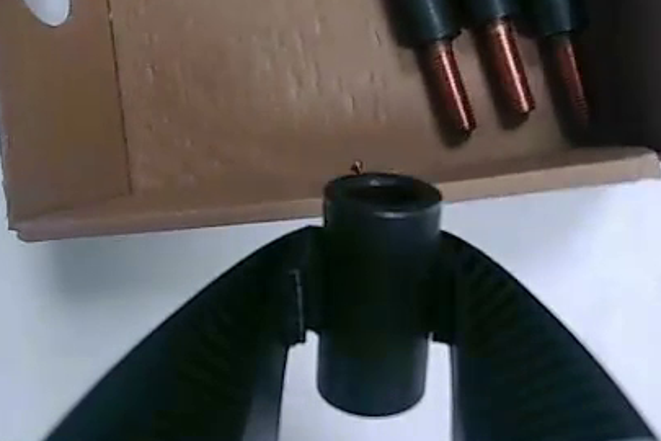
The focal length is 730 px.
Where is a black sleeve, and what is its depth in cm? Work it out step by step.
Position in the image: (376, 320)
Opposite edges: (363, 414), (382, 173)
Size in the image = √((382 - 363)² + (414 - 173)²) = 242 px
Actual size ≈ 4.4 cm
Depth = focal length · actual size / size in the image = 730 · 4.4 / 242 = 13.3 cm
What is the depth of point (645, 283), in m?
0.24
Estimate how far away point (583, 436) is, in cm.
8.5
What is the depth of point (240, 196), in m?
0.21
